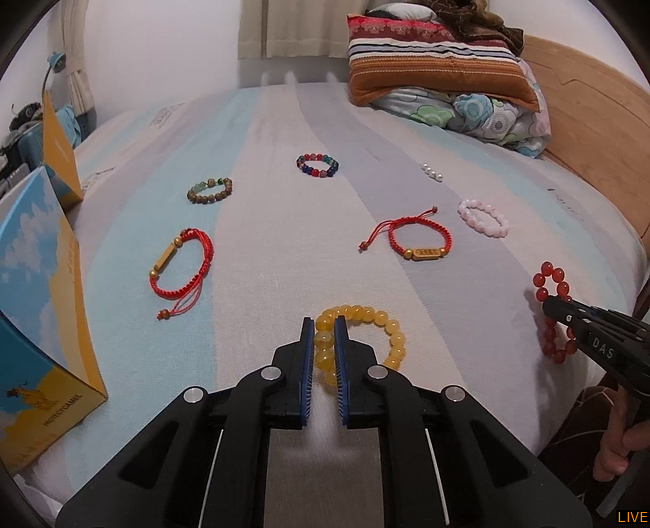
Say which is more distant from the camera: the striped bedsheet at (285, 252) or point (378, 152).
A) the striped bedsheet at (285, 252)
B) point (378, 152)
B
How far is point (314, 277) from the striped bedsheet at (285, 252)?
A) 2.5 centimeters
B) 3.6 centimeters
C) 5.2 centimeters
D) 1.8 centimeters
B
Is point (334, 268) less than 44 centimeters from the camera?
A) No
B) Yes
B
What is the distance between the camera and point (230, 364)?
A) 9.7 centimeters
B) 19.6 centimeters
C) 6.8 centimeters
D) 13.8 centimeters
D
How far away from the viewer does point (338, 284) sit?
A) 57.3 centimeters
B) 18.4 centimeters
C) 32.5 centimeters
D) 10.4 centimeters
B
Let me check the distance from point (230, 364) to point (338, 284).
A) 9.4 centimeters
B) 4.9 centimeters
A
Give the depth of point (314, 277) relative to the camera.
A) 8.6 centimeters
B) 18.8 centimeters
B
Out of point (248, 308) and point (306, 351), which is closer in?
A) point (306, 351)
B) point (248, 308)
A
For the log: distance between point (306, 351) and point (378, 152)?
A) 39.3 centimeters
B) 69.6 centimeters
A
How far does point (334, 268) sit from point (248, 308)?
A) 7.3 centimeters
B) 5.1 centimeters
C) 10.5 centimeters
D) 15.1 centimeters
A
